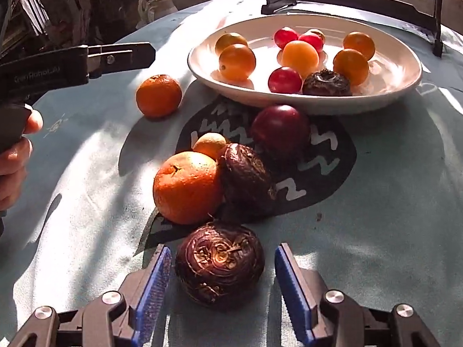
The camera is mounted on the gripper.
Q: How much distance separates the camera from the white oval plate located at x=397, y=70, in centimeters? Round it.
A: 20 cm
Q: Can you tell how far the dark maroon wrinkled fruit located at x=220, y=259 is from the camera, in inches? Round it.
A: 4 in
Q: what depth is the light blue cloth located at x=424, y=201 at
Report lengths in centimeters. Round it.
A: 12 cm
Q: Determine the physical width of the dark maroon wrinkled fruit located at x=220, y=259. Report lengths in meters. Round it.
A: 0.04 m
